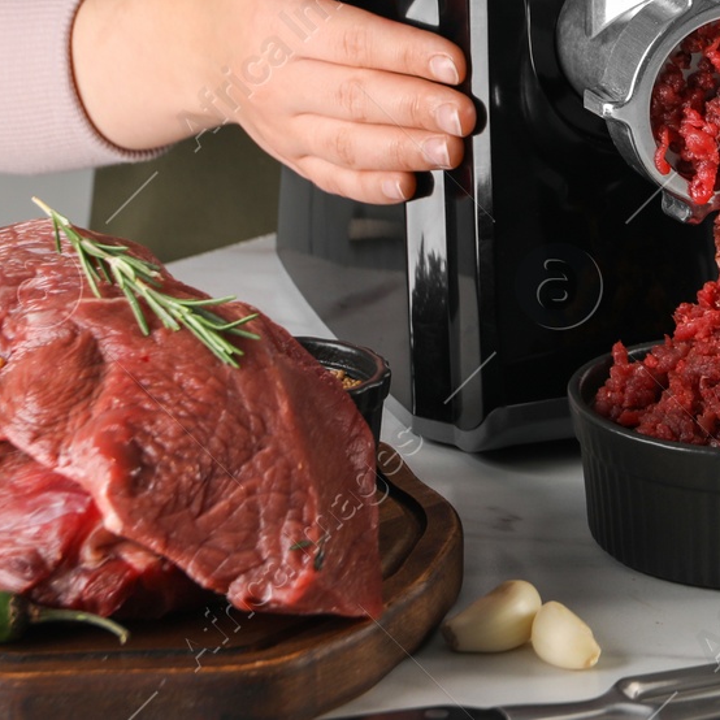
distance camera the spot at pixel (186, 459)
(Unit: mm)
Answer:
900
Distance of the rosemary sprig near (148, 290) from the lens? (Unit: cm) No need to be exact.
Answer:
94
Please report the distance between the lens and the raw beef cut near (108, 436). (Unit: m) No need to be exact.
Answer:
0.89
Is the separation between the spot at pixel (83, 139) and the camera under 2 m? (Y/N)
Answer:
Y
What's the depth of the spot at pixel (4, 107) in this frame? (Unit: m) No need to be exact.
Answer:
1.20
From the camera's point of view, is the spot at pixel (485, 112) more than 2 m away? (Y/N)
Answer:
N
